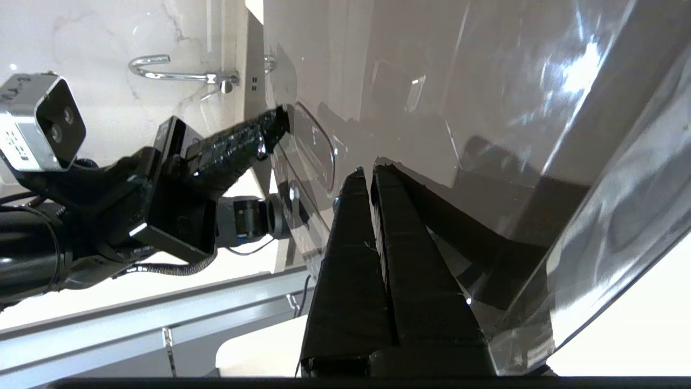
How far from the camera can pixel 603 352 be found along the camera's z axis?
0.25 meters

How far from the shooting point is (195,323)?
2.882 feet

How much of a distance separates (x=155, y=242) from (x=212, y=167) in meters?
0.06

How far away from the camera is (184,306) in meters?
0.85

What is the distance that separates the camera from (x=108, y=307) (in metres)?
0.80

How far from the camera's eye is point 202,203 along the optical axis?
25.8cm

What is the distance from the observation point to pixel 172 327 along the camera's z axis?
2.845 ft

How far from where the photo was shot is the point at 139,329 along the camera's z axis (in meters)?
0.84

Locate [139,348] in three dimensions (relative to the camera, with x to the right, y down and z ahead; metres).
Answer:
(-0.520, 0.374, 0.857)

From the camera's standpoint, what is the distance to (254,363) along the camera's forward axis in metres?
0.33

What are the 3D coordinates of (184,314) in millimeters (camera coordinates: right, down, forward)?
(-411, 293, 867)

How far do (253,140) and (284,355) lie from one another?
22.2cm

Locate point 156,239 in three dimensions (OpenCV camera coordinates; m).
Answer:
(-0.124, 0.028, 0.224)

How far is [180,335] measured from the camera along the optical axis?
34.21 inches
